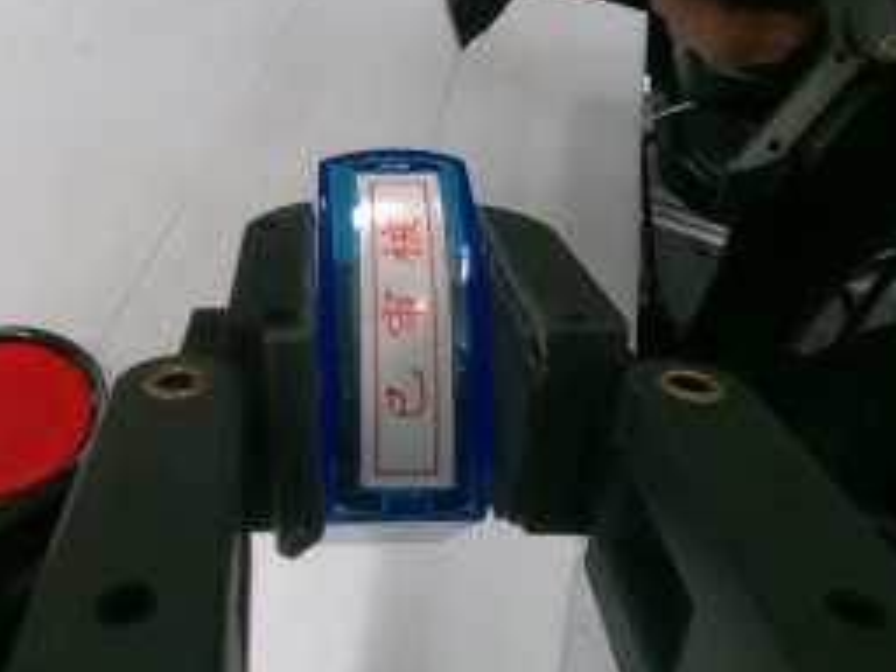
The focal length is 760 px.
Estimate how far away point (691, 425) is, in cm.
7.3
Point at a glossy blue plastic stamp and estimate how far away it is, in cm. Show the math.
Location: (404, 292)
Opposite edges: (406, 152), (406, 537)
Apparent size = 537 - 152 = 385 px
Real size ≈ 5.6 cm
Depth = focal length · real size / apparent size = 760 · 5.6 / 385 = 11.1 cm
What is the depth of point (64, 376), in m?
0.250
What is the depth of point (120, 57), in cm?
37.1
